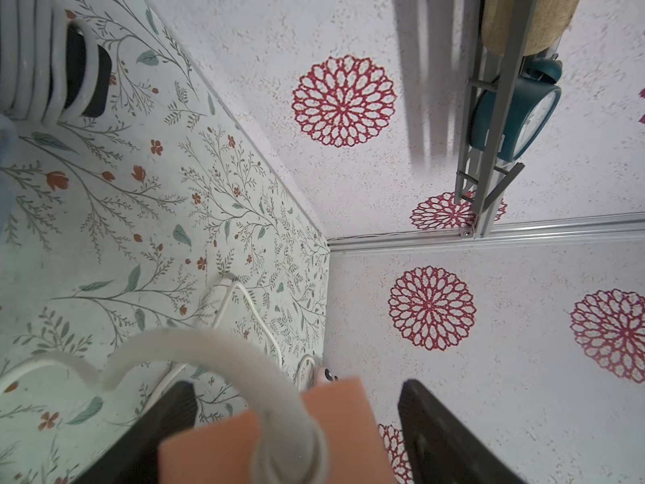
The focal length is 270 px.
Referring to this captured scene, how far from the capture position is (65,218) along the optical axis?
0.206 m

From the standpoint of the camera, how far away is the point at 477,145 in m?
0.372

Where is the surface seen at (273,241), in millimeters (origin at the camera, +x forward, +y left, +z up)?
(500, 94, 1)

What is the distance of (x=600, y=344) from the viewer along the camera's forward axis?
0.627m

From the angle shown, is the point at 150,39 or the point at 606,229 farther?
the point at 606,229

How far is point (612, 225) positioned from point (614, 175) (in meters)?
0.189

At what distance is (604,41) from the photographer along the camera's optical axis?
1.159ft

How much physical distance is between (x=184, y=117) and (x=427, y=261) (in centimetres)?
71.8

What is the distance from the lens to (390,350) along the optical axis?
0.761m

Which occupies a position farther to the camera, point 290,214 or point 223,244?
point 290,214

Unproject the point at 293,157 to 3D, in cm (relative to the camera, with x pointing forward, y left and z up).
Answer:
(57.7, 6.6, 17.1)

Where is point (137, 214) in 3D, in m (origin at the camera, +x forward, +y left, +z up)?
(0.261, 0.188, 0.026)

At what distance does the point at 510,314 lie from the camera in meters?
0.702

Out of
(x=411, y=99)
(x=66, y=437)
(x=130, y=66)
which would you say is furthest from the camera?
(x=411, y=99)

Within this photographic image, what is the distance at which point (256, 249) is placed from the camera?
0.451 metres

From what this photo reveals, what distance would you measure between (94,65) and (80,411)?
251 millimetres

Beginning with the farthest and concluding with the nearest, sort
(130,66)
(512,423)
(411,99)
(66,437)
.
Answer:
(512,423)
(411,99)
(130,66)
(66,437)

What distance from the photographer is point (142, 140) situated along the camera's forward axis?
10.68 inches

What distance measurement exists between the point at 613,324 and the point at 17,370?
3.149 feet

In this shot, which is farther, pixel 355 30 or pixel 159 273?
pixel 355 30

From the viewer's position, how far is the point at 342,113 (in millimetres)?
475

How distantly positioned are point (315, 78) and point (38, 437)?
480 mm

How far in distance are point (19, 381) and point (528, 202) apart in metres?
0.856
